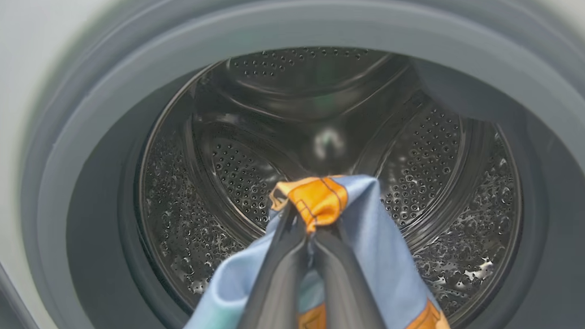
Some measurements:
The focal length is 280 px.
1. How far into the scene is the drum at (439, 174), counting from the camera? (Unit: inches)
19.0
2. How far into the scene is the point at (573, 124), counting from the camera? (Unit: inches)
3.9
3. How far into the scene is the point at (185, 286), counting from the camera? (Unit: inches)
11.3
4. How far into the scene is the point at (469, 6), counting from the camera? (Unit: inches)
3.7
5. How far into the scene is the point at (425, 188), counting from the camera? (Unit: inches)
19.6
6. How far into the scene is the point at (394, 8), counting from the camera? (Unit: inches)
3.8
